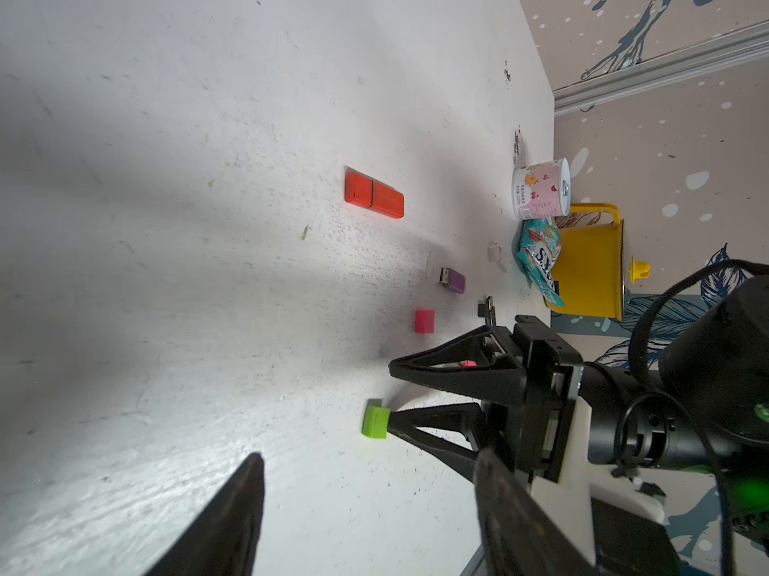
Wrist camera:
(1) Is the gap between the fingertips and the pink cap near (425, 320) smaller than 10 centimeters?
Solution: no
(2) In the tool frame, what is the left/right and up/down move toward the orange drive near (379, 195)? I need it in centimeters. Count right and up as positive.
Solution: (+0.7, +4.0)
(3) I need to line up with the purple drive near (453, 280). How far sideways? I need it in centimeters. Positive means right.
Solution: +7.9
